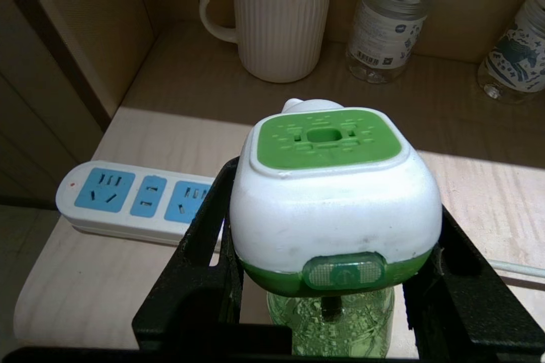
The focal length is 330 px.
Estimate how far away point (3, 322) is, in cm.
92.6
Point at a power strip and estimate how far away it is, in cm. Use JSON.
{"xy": [130, 201], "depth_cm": 26.4}
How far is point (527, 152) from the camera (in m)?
0.346
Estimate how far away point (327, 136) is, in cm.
8.5
